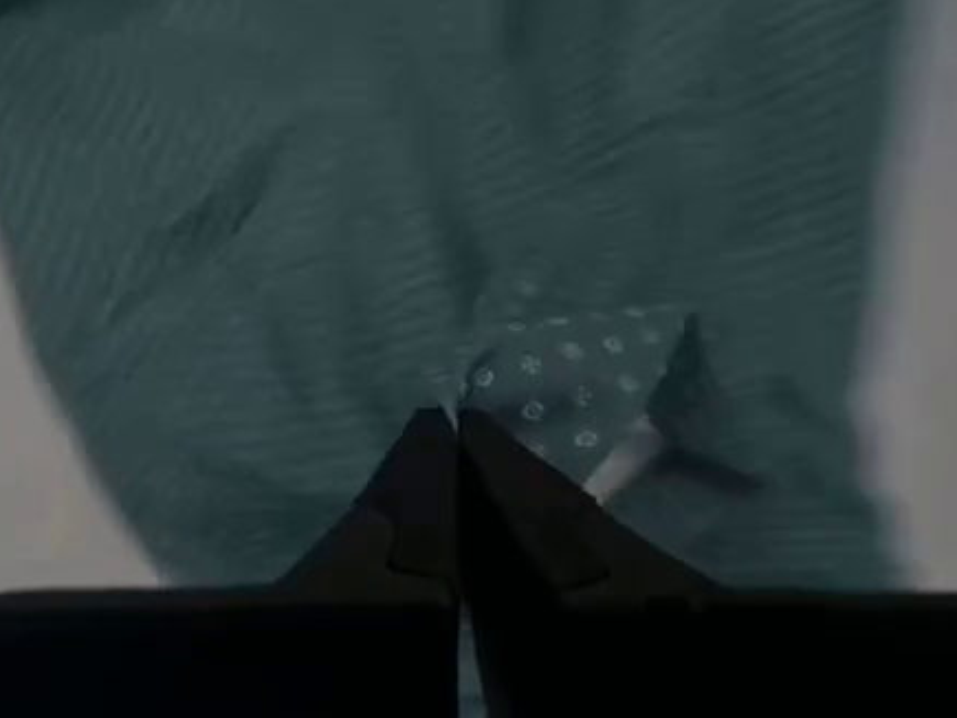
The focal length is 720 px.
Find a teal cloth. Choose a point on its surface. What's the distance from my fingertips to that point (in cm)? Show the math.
Where the fingertips would meet: at (474, 453), depth ≈ 11.0 cm
Teal cloth: at (322, 126), depth ≈ 29.1 cm
Forward = object depth − fingertip depth = 29.1 − 11.0 = 18.1 cm
Right of the fingertips ≈ -4.5 cm
Down from the fingertips ≈ -10.1 cm
Total distance = √(forward² + right² + down²) = √(18.1² + (-4.5)² + (-10.1)²) = 21.2 cm
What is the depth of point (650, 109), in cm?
29.2
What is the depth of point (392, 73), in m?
0.29
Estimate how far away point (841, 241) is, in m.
0.29
